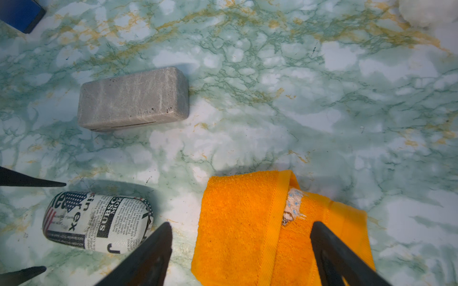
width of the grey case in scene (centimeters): 7
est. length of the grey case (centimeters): 17
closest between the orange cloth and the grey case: orange cloth
